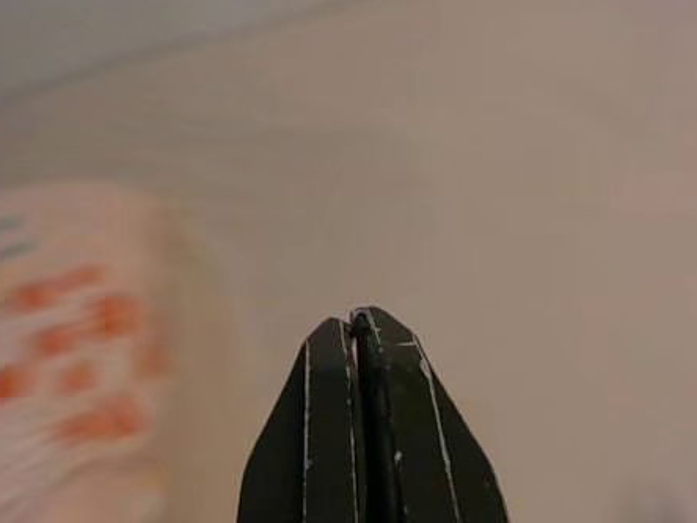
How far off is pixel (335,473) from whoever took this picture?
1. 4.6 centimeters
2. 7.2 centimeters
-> 2.
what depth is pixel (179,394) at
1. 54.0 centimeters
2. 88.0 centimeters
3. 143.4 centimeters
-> 1.
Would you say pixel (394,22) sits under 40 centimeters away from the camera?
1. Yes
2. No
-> 2.
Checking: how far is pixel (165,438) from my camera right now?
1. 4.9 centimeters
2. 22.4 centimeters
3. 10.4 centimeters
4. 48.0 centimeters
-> 4.
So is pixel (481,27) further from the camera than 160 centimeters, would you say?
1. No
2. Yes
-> 1.
